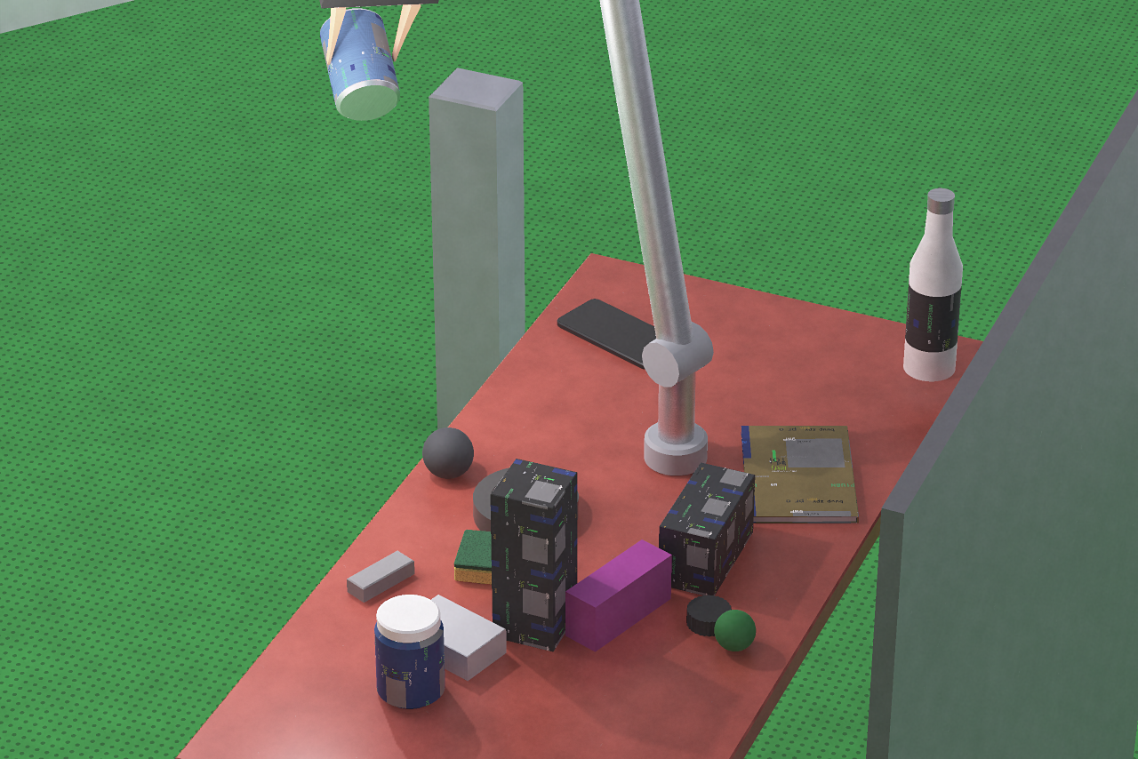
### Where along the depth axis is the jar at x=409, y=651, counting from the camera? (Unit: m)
3.36m.

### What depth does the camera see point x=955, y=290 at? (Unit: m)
3.84m.

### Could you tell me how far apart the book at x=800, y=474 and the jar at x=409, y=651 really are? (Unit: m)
0.58m.

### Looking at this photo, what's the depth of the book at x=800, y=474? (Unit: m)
3.73m.

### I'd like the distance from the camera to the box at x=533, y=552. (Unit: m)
3.42m.

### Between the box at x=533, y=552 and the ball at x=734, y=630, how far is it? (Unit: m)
0.22m.

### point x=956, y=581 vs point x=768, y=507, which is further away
Point x=768, y=507.

